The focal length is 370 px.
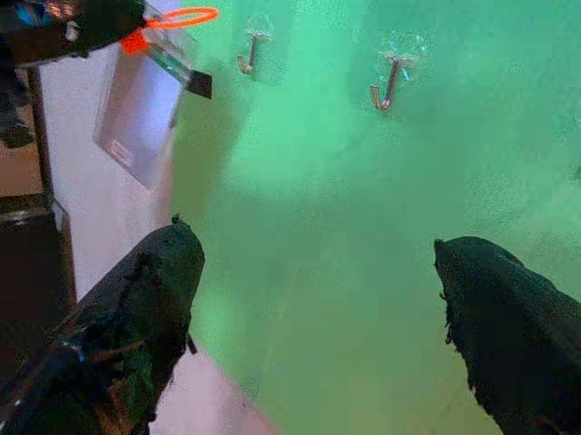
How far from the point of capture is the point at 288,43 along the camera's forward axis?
21.1cm

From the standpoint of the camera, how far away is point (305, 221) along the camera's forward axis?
234 millimetres

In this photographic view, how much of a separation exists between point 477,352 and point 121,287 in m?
0.074

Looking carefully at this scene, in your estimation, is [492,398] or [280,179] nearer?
[492,398]

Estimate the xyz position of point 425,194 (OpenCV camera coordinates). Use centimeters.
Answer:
(6.5, -0.9, 17.6)

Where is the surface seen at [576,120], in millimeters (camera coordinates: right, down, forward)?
(103, -34, 132)

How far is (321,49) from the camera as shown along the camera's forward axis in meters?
0.196

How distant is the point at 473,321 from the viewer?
8.1 cm

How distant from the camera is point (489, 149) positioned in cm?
15.3

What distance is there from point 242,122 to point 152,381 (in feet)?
0.683

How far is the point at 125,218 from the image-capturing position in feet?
1.420

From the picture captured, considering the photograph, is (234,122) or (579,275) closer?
(579,275)

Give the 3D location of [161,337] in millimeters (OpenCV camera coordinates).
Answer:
(-24, 23, 69)

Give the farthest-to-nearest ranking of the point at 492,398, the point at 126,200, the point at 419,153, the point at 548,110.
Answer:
the point at 126,200 > the point at 419,153 > the point at 548,110 > the point at 492,398

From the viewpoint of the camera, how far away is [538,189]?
14.5cm

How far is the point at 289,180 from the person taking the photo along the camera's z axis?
0.236 m

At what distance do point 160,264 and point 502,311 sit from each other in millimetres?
69

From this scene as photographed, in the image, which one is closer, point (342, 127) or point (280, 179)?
point (342, 127)

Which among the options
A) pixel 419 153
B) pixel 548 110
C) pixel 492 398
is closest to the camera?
pixel 492 398

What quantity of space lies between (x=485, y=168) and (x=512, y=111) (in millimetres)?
25

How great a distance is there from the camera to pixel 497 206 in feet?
0.511

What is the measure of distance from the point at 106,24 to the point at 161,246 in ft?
0.462

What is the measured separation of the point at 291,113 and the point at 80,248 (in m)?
0.532
